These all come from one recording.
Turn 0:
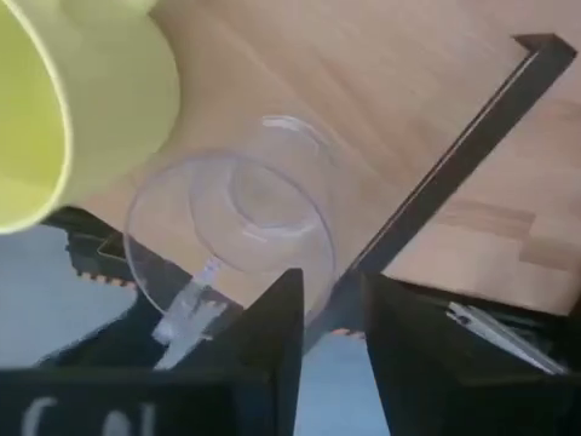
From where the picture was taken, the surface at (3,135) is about 6.5 inches away.
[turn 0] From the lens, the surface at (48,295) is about 61.1 inches away.
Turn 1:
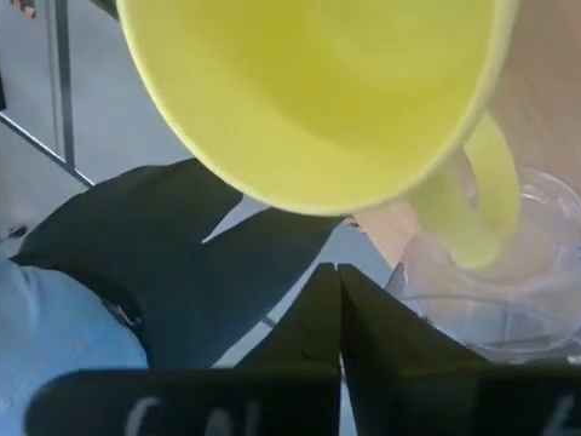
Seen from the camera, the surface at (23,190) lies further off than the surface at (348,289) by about 93.0 inches.
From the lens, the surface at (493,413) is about 1.4 inches away.
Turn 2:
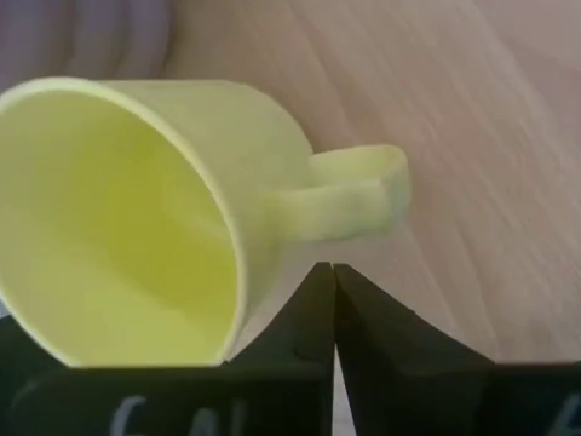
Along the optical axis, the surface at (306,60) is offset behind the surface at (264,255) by 2.4 inches.
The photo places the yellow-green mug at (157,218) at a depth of 6.0 inches.
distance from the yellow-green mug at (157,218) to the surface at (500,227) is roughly 5.3 inches
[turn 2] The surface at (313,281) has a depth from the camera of 3.6 inches.
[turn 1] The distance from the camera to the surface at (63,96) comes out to 71.2 inches.
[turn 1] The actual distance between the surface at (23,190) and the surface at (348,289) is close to 113.8 inches.
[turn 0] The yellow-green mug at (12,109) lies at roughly 6.8 inches from the camera.
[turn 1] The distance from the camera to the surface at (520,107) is 5.8 inches.
